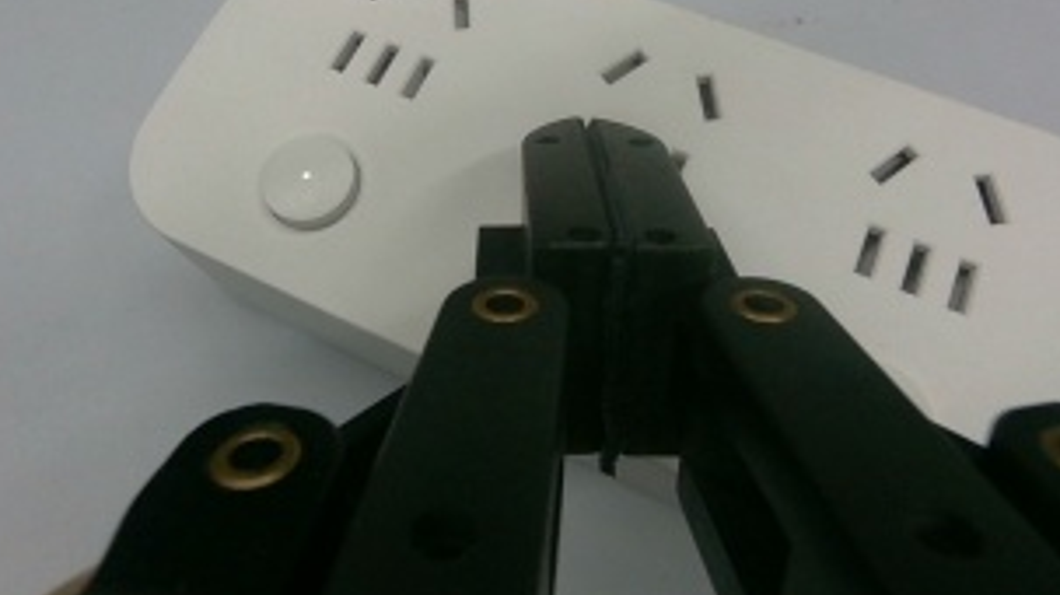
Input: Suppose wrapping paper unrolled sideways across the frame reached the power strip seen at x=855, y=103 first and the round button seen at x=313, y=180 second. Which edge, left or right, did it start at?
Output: Right
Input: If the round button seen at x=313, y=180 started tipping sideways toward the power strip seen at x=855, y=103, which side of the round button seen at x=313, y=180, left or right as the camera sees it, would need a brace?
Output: Right
